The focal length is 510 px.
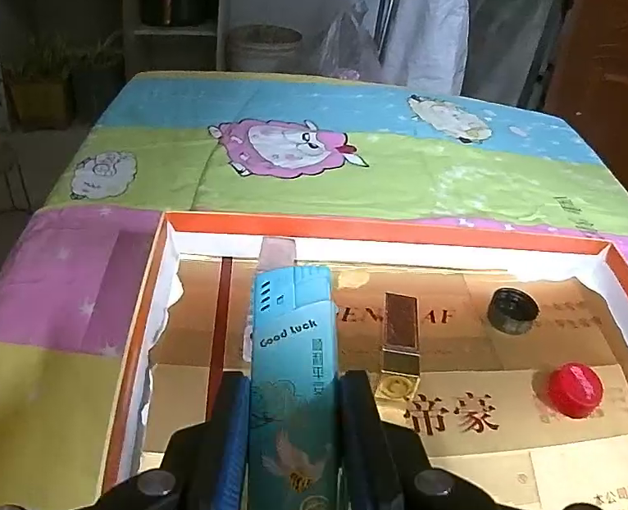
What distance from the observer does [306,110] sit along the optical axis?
0.49 meters

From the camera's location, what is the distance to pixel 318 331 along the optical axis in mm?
130

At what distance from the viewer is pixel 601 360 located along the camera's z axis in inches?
10.44

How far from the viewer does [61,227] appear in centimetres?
30.4

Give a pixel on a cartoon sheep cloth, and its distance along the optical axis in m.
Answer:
(352, 167), 0.408 m

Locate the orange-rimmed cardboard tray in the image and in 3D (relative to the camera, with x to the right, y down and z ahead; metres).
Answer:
(384, 233), at (0.042, -0.013, 0.298)

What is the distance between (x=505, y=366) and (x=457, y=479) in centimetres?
19.6

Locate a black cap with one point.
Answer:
(512, 311)

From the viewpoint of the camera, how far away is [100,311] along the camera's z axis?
256 mm

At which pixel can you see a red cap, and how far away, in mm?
(575, 390), 232 mm

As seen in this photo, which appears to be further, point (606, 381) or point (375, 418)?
point (606, 381)

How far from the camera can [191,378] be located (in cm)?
22.7

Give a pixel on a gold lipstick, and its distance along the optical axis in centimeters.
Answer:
[400,340], 23.7 centimeters

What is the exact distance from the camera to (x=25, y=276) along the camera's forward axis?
0.870 ft

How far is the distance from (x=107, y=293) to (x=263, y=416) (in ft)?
0.60

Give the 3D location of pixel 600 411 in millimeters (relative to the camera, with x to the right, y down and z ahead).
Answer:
(159, 86, 236)

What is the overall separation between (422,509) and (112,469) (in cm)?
13.9

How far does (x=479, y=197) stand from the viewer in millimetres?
400

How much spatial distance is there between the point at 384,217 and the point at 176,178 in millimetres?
158

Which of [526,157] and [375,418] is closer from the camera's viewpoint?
[375,418]

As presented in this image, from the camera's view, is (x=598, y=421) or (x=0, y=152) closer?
(x=598, y=421)

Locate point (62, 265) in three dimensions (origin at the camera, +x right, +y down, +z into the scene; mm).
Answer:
(-151, 6, 278)
